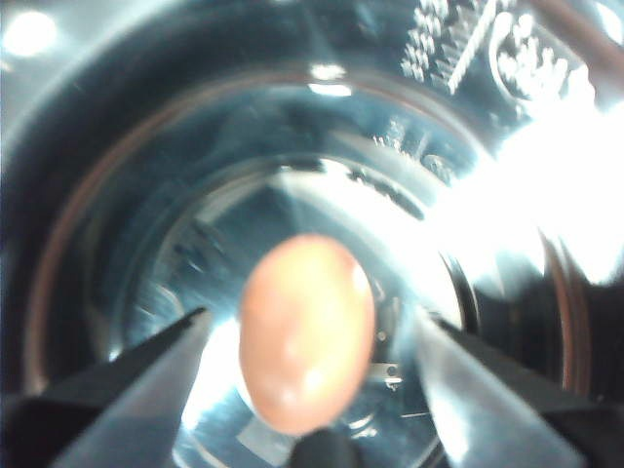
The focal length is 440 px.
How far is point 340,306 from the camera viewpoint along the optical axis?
0.383 feet

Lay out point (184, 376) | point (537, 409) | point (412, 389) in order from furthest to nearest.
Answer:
point (412, 389), point (184, 376), point (537, 409)

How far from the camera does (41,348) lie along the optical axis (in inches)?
5.57

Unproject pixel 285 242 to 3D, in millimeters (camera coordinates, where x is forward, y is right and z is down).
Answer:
(148, -12, 3)

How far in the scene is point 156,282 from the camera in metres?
0.160

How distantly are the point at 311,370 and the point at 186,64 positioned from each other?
0.094 m

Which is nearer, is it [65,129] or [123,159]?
[65,129]

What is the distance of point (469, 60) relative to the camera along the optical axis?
4.27 inches

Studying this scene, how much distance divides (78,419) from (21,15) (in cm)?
8.9

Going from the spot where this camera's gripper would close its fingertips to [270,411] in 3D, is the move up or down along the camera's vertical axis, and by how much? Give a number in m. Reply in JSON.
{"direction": "down", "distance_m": 0.023}

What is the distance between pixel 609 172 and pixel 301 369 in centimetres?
8.7

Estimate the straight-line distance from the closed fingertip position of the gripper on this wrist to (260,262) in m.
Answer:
0.031

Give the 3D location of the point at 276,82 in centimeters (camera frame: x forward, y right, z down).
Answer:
(13.9, -1.4, -4.7)

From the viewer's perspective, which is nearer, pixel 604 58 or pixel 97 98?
pixel 604 58

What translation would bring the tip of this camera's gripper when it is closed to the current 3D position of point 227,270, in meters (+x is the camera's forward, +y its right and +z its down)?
(0.024, -0.033, -0.012)

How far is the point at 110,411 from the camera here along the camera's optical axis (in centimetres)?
7.2

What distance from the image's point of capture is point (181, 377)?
3.93 inches

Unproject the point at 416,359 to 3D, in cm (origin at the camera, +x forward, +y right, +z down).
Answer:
(12.9, 2.8, 3.7)

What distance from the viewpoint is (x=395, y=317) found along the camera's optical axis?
0.478 feet

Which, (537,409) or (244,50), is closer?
(537,409)

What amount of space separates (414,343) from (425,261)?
3.2 centimetres

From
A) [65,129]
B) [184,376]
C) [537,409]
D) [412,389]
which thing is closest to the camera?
[537,409]

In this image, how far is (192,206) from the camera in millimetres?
159

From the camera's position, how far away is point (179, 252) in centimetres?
16.0

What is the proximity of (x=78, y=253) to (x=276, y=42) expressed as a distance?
0.094 metres

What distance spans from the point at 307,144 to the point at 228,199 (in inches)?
1.37

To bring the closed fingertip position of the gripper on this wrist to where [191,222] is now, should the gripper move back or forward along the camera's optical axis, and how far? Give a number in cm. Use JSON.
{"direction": "forward", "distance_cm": 2.6}
